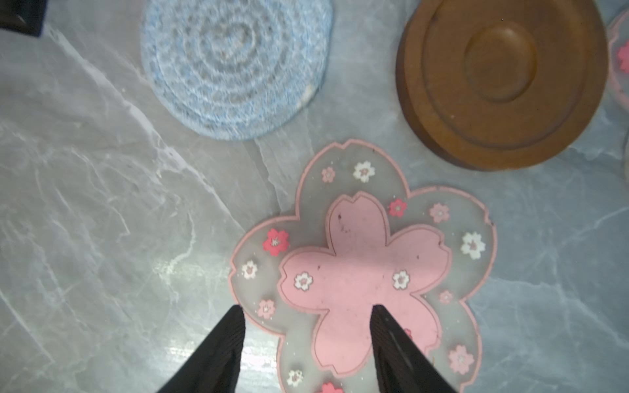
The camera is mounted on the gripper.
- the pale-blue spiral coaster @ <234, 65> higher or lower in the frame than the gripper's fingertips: higher
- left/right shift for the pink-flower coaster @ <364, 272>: right 0.033 meters
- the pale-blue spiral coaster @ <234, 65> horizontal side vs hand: left
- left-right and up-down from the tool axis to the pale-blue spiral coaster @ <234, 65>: left 0.042 meters, then up 0.092 meters
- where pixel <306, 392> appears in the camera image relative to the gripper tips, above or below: below
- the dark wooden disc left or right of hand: right
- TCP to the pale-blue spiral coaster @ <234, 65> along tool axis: 0.077 meters
